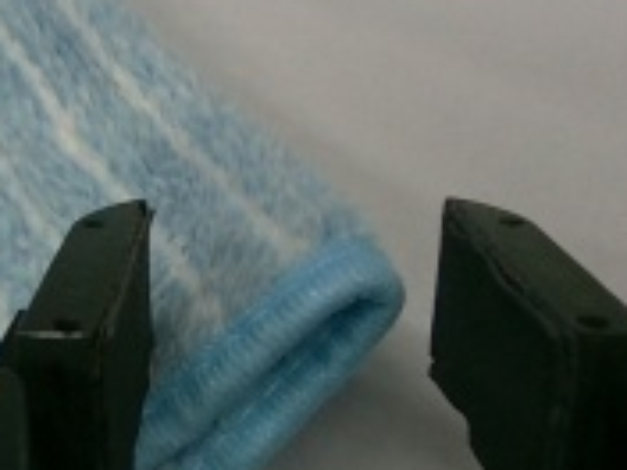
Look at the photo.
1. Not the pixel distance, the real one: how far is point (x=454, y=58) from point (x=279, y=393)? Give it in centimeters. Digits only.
8.9
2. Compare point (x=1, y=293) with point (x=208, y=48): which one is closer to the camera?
point (x=1, y=293)
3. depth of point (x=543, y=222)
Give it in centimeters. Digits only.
14.0
